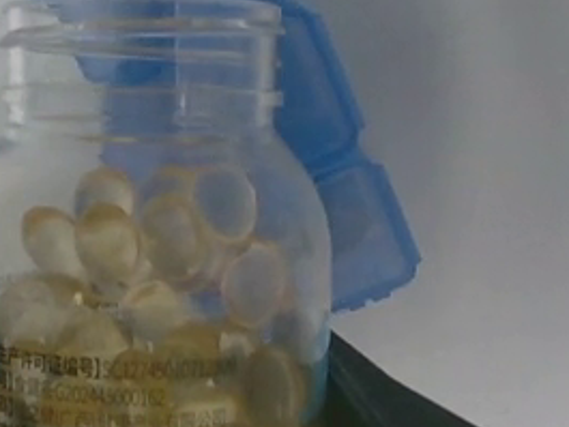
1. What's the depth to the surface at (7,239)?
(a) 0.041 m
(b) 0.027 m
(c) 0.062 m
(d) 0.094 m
d
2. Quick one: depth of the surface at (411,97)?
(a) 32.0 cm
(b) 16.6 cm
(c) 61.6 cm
b
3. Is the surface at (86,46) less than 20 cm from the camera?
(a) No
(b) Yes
b
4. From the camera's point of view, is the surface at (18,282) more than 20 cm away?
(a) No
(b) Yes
a
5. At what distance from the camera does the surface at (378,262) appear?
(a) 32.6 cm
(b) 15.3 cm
b
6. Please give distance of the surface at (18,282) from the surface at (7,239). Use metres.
0.005 m
